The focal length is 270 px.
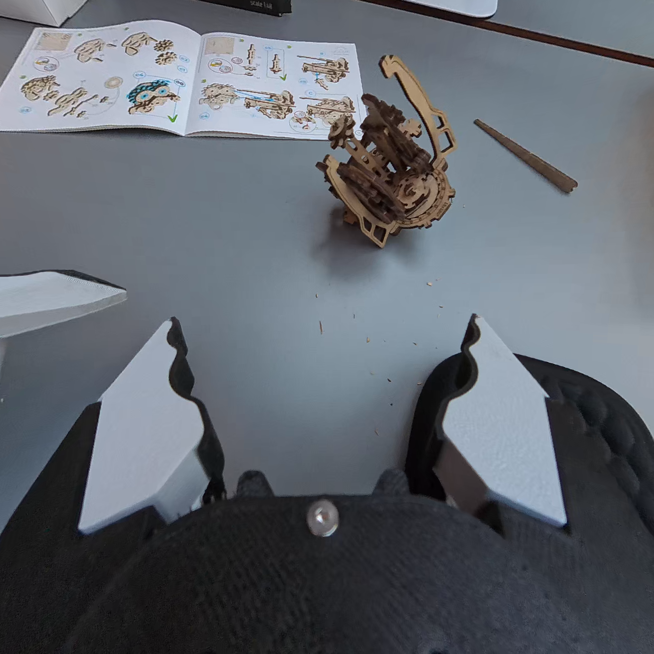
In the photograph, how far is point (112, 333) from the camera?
163 mm

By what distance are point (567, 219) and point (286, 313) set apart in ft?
0.770

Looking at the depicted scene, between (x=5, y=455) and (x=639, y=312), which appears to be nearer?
(x=5, y=455)

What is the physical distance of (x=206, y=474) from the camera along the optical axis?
0.070 metres

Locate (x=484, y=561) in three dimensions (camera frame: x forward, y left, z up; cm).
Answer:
(4.5, -2.6, -3.8)

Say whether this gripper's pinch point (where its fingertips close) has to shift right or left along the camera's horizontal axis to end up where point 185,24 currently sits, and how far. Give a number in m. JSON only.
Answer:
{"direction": "left", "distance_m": 0.140}

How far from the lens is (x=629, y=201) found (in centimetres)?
22.9

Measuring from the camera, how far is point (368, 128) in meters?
0.171

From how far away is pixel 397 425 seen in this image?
0.155 metres

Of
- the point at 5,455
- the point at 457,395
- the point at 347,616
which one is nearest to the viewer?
the point at 347,616

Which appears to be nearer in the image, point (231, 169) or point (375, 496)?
point (375, 496)

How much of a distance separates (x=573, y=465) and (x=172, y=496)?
0.090 meters

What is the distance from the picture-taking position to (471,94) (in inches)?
10.51

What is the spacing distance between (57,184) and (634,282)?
1.394 feet

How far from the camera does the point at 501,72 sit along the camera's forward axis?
0.928ft

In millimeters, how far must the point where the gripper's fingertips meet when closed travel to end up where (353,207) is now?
59

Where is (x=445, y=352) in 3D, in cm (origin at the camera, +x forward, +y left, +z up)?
(17.3, -7.4, -1.6)

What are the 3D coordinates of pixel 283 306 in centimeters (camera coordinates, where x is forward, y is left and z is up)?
(17.7, 2.8, 1.3)

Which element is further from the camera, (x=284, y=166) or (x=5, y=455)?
(x=284, y=166)

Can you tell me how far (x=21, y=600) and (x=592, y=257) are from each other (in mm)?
312

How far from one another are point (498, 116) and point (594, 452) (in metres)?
0.289

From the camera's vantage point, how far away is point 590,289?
0.196 metres

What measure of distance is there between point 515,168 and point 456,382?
234mm

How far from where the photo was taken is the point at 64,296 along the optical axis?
11.1 centimetres

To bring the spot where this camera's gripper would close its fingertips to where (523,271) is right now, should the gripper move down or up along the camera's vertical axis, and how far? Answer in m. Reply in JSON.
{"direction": "up", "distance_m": 0.027}

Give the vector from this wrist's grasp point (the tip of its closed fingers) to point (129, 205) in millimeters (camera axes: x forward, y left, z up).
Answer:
(43, 139, 74)

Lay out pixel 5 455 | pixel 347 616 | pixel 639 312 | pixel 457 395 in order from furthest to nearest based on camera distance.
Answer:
1. pixel 639 312
2. pixel 5 455
3. pixel 457 395
4. pixel 347 616
